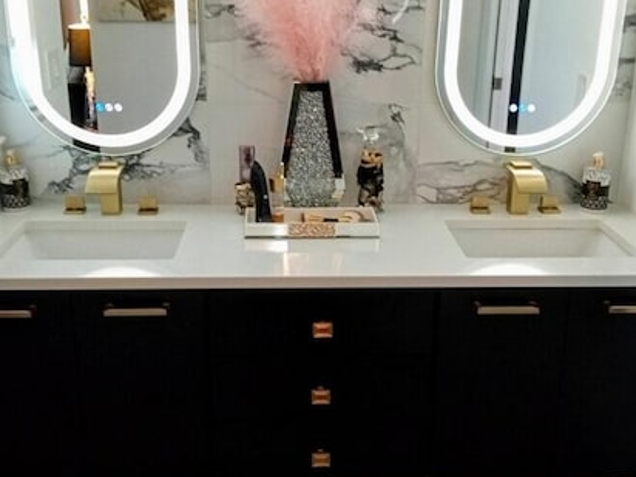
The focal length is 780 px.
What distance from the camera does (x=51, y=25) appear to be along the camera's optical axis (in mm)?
2143

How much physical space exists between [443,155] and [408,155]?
10 centimetres

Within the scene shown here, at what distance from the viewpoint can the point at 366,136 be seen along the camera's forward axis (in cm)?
224

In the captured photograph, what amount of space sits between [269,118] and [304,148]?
0.17 metres

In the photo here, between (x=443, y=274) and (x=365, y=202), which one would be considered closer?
(x=443, y=274)

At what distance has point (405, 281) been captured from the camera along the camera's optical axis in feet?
5.95

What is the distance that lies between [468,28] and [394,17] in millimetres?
212

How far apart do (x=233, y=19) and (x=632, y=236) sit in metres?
1.22

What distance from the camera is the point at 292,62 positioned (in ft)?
6.95

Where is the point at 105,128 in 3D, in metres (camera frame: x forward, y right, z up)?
(2.24, -0.61, 0.31)

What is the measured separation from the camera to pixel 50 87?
2.20 metres

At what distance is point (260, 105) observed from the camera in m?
2.23

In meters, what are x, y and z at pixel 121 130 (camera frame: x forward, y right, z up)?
(2.24, -0.57, 0.31)

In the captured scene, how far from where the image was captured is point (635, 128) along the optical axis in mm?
2236

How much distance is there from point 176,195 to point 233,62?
0.43 metres

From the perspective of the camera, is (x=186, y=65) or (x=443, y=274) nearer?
(x=443, y=274)

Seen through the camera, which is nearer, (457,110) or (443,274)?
(443,274)

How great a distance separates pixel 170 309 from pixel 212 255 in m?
0.18

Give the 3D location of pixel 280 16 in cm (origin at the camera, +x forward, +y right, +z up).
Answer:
(204, -10, 58)

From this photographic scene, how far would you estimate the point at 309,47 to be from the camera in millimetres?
2066

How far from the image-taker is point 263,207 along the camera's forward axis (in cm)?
208
